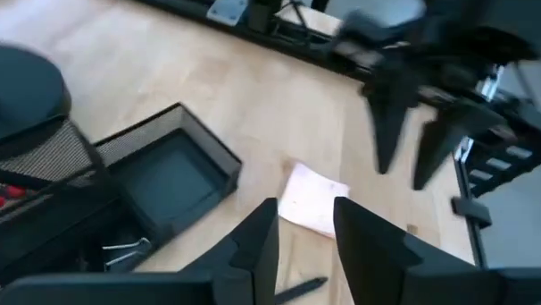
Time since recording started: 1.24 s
At what distance from the camera does the spot at <168, 299> appear?
Roughly 3.6 centimeters from the viewpoint.
Estimate depth: the organizer seen at <168, 174>.
Approximately 31.9 centimeters.
Check whether the distance from the camera to the spot at <65, 137> is below 9 centimeters. Yes or no?
No.
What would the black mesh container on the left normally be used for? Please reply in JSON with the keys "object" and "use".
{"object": "black mesh organizer", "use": "storing and sorting small items such as desk supplies"}
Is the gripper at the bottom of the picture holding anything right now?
No, nothing.
What margin of depth does the spot at <179, 100> have over the spot at <261, 210>?
Roughly 28.9 centimeters farther from the camera.
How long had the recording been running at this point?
The recording had been running for 1.24 s.
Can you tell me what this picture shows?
A robot gripper's black fingers point over a light wooden table with a black mesh organizer, a pale square of what looks like paper and a dark pen-like object, while another blurry black gripper is at the upper right.
